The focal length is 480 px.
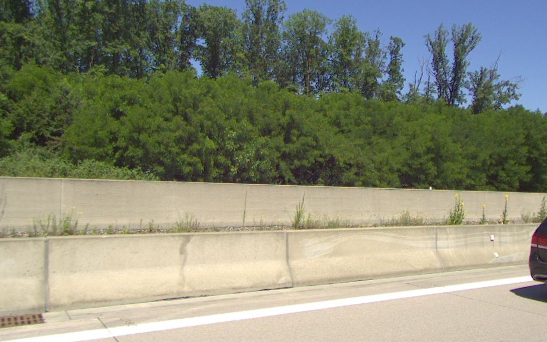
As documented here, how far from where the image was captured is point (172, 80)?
33790mm

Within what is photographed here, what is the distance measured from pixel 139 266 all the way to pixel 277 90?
34.8m

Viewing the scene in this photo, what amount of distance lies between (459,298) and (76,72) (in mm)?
45867

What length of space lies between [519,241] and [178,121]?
89.3 ft

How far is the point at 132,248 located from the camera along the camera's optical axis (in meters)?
6.27

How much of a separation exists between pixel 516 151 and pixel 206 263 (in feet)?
166

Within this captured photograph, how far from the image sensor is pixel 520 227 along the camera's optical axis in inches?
179

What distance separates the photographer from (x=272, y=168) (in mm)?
34322

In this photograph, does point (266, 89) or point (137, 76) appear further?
point (266, 89)

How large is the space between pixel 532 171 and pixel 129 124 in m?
43.0

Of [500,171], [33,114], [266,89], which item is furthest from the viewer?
[500,171]

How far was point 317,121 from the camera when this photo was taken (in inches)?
1636

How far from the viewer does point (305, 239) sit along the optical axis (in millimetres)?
7752

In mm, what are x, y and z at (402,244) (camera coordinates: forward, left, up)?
(8976, -2405, -1329)

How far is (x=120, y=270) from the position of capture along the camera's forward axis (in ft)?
20.1

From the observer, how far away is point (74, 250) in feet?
19.3

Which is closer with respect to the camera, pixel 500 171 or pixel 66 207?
pixel 66 207

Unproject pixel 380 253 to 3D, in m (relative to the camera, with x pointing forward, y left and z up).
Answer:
(8.62, -1.92, -1.44)

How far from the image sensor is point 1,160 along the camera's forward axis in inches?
1077

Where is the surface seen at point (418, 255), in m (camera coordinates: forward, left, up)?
(9.08, -2.74, -1.54)

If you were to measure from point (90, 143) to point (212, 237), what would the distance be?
2675cm

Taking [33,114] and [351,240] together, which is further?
[33,114]

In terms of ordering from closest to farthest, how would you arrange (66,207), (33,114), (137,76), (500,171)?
(66,207) < (33,114) < (137,76) < (500,171)
